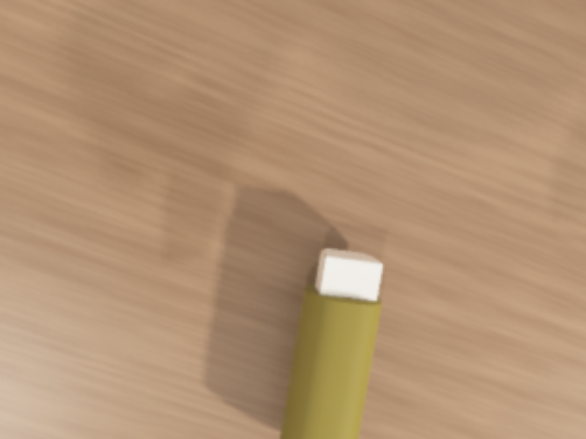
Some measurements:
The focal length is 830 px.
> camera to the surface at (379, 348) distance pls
Approximately 7.7 in.
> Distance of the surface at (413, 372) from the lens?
Approximately 7.8 in.
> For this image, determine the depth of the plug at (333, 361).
Approximately 7.0 in.
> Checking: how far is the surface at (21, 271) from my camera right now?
Approximately 7.2 in.
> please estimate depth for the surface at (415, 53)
Approximately 7.4 in.
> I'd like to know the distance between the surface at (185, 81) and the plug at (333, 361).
Approximately 2.7 in.
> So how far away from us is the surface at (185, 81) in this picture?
Approximately 7.1 in.
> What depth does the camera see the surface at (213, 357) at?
Approximately 7.5 in.
